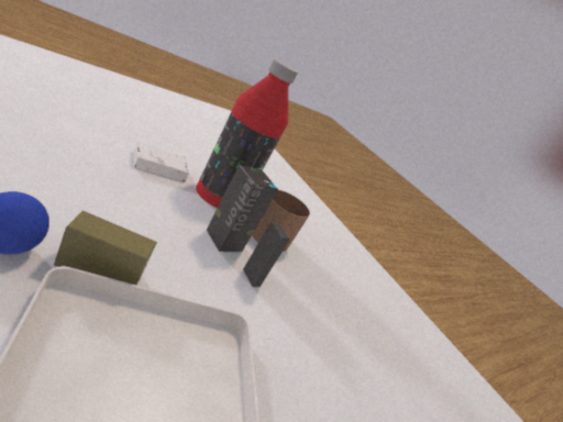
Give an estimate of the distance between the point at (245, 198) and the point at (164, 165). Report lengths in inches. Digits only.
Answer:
5.6
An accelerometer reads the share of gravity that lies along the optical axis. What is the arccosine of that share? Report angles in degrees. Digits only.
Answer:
66
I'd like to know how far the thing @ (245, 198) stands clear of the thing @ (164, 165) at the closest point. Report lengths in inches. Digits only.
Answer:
3.6
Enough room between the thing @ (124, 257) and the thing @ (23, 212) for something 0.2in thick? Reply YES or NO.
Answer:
YES
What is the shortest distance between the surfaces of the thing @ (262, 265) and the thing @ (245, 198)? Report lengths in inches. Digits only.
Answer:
1.0
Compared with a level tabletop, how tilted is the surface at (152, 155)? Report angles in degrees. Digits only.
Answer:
1
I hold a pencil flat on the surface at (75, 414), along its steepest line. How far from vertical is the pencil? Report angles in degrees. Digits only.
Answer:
90
